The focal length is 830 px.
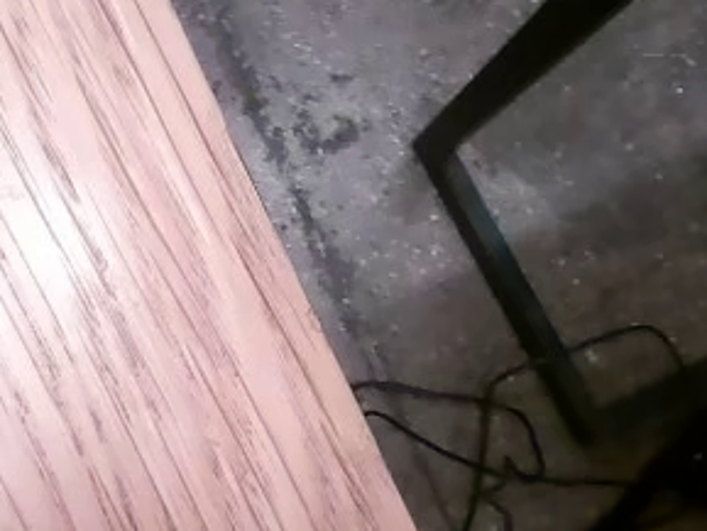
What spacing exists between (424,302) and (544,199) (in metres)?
0.076

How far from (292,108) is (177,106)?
360 millimetres

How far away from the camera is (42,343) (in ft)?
0.297

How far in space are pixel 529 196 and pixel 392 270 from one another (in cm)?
7.5

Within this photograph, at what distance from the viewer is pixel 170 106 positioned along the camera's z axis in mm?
98

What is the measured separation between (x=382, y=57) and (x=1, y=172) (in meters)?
0.387

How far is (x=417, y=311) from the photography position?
46.4 centimetres

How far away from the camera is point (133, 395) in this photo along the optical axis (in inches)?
3.65

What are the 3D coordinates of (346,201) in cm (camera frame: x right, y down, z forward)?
(-0.4, -3.3, 45.8)

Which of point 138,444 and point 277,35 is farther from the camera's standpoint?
point 277,35

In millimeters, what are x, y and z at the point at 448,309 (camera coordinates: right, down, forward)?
(48, 24, 467)

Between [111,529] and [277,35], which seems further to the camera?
[277,35]

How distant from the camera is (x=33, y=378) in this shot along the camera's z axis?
90 mm

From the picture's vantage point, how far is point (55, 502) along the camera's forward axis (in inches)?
3.52

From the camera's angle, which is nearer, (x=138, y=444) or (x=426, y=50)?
(x=138, y=444)

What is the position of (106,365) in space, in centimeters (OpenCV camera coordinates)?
(-2.8, 1.1, 9.2)

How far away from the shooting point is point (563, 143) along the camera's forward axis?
18.64 inches

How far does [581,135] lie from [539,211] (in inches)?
1.65

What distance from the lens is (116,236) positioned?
0.309 ft

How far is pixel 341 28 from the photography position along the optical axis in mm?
459

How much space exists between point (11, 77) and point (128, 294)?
29mm
